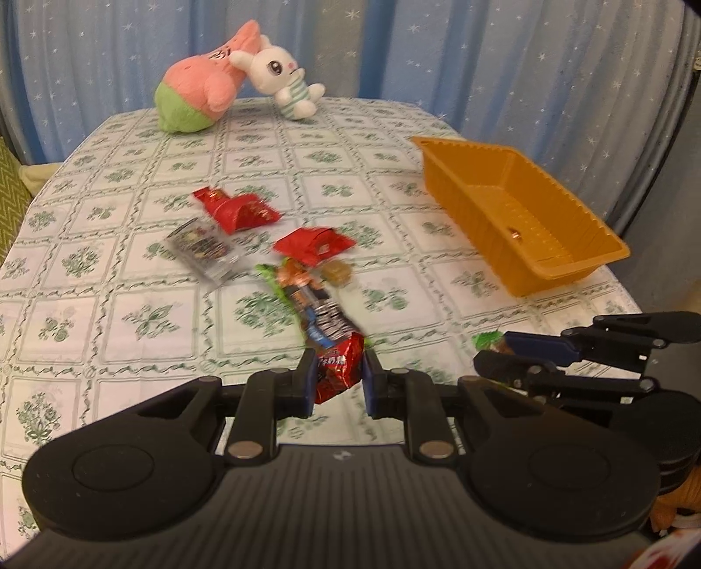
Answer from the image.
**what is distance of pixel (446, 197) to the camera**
37.6 cm

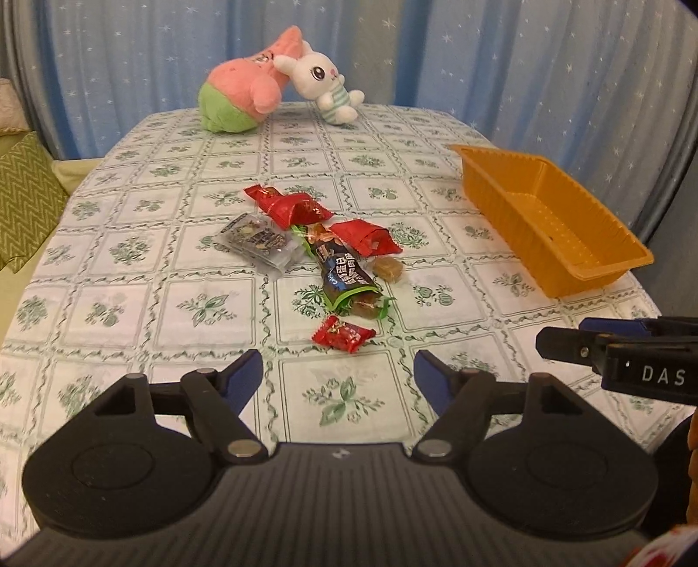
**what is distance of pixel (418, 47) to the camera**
70.9 cm

